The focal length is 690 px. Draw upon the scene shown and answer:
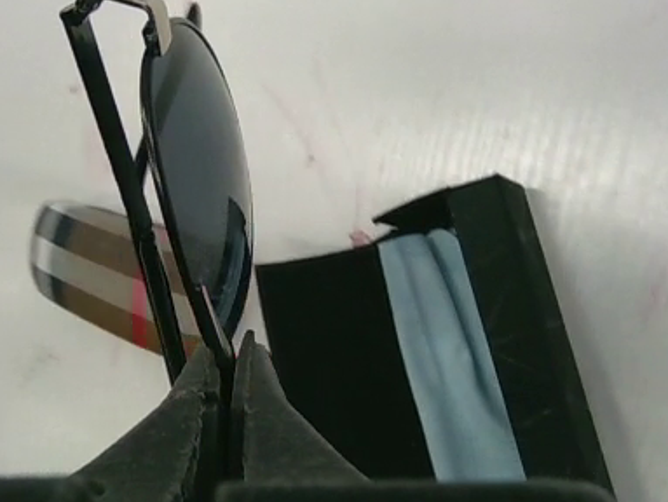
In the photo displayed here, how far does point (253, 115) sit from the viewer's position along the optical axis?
34.4 cm

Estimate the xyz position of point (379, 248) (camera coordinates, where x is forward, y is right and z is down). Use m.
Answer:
(0.277, 0.018, -0.001)

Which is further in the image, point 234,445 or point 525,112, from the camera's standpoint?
point 525,112

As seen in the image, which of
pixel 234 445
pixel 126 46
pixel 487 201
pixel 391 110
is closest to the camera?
pixel 234 445

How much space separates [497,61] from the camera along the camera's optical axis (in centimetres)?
27.6

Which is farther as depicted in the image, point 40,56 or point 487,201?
point 40,56

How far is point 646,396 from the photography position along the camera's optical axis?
240mm

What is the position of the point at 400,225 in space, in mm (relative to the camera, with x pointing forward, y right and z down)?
(273, 25, -10)

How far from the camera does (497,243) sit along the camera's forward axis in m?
0.244

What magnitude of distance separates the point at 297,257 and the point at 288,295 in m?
0.040

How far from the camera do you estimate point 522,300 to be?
23.8cm

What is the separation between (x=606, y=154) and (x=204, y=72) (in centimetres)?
17.0

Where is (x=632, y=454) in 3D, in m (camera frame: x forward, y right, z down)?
(0.242, 0.101, 0.069)

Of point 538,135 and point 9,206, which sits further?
point 9,206

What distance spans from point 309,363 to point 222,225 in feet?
0.514

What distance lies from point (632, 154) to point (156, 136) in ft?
0.626

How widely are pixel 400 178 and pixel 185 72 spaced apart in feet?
0.594

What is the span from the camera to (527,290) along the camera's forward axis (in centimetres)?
23.9

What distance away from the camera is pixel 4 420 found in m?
0.457

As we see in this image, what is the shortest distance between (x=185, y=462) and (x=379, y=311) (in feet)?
0.671

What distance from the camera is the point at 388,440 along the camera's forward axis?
0.900 feet

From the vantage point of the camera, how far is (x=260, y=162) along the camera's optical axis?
340 mm

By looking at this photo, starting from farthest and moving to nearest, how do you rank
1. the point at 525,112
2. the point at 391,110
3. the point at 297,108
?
the point at 297,108 → the point at 391,110 → the point at 525,112
